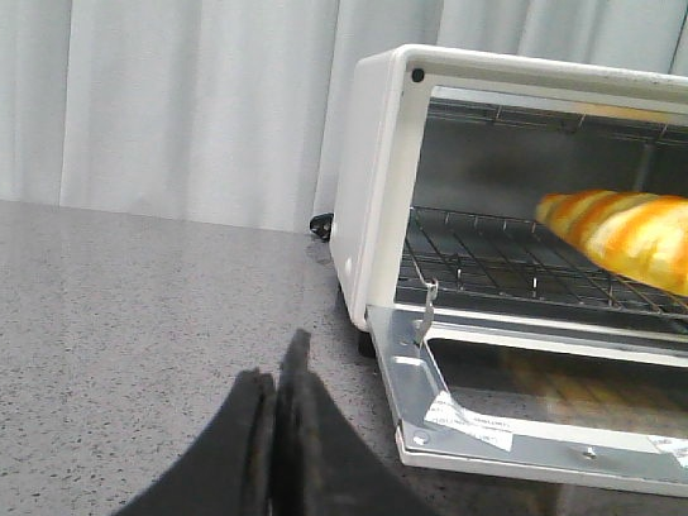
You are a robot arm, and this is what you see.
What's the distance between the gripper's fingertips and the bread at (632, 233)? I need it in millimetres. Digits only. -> 357
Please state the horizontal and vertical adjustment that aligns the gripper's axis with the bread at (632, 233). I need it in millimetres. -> 222 to the right, then 39 down
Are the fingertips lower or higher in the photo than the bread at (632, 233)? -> lower
